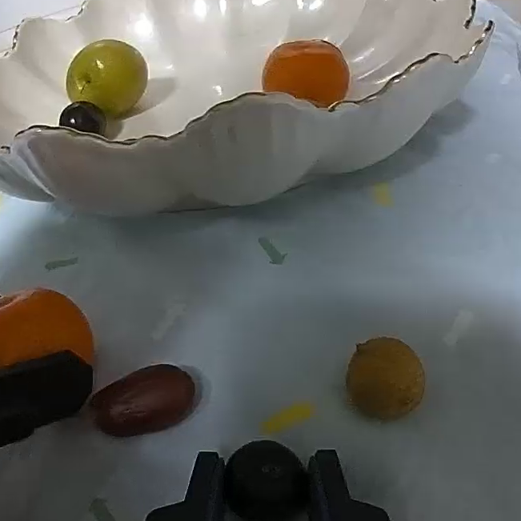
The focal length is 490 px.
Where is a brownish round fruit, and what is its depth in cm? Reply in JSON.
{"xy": [385, 378], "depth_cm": 12.8}
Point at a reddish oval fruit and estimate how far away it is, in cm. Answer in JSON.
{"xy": [143, 400], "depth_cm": 13.7}
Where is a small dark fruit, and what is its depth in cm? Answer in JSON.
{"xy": [265, 490], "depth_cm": 11.3}
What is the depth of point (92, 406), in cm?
13.9
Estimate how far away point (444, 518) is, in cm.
11.3
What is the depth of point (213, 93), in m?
0.271
